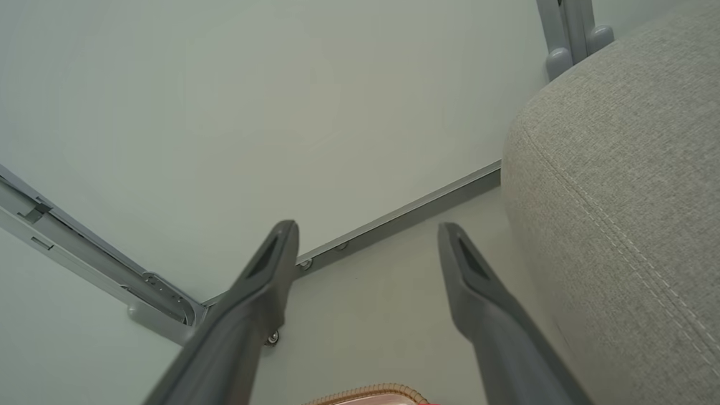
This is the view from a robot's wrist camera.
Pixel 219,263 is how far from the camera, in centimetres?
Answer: The camera is 82 centimetres from pixel 219,263.
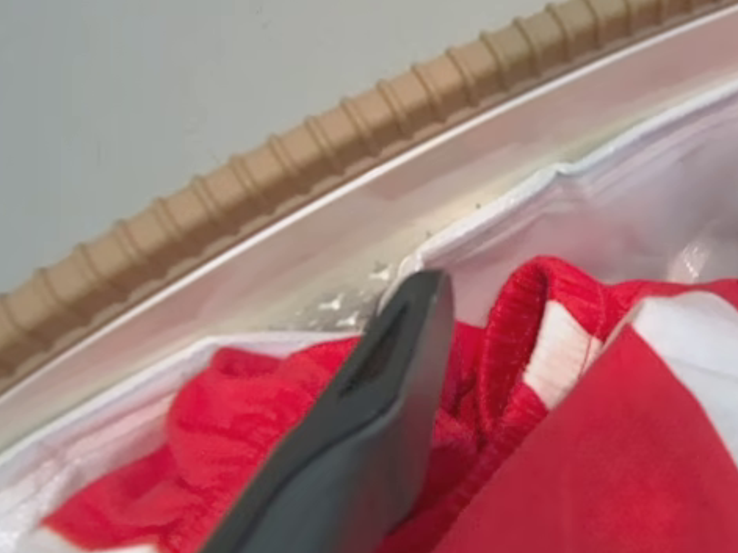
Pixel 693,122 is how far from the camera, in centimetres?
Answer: The camera is 17 centimetres from pixel 693,122.
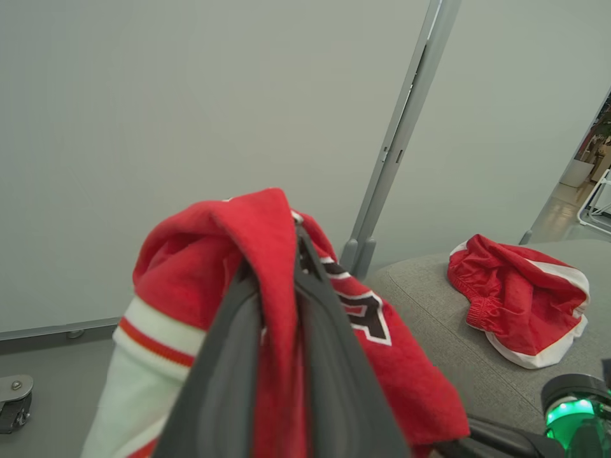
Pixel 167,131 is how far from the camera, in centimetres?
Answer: The camera is 50 centimetres from pixel 167,131.
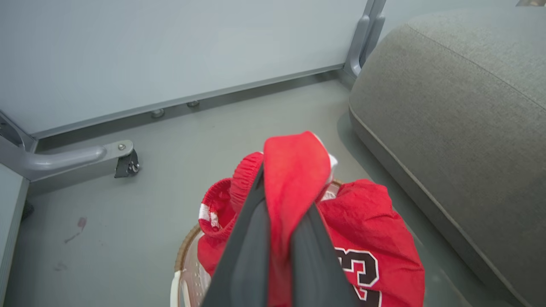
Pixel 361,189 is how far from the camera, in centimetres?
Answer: The camera is 30 centimetres from pixel 361,189.
